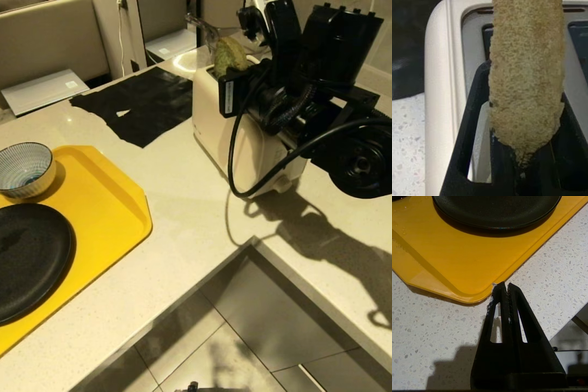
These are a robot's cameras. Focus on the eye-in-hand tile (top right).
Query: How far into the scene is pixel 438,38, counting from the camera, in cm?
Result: Close to 17.4 centimetres.
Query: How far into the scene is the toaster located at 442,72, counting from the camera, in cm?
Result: Close to 16.0 centimetres.
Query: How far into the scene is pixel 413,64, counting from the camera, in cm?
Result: Close to 37.9 centimetres.
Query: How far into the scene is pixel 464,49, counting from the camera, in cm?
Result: Close to 16.8 centimetres.
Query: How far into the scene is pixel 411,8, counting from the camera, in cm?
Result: Close to 43.1 centimetres.
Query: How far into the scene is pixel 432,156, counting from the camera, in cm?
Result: Close to 14.7 centimetres.
